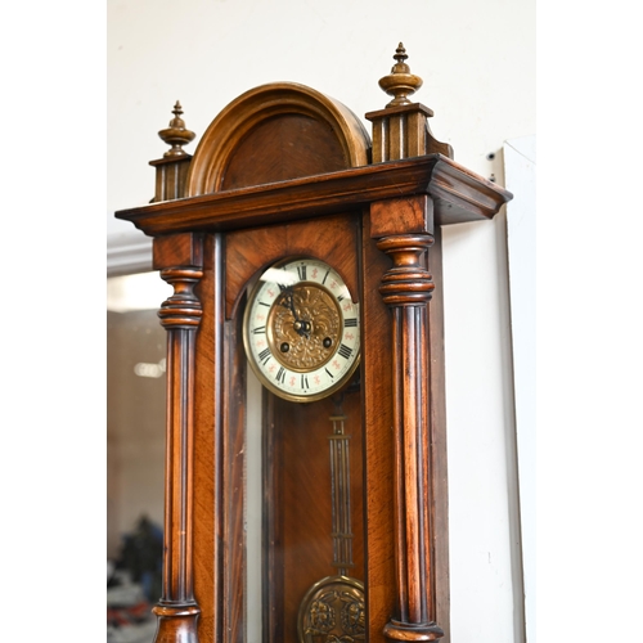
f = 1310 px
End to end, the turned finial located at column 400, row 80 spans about 0.07 metres.
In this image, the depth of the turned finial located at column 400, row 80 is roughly 1.44 metres.
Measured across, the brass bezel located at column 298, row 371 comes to 0.17 metres.
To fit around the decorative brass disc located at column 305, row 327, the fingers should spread 0.11 metres.
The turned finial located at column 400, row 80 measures 0.05 metres across.
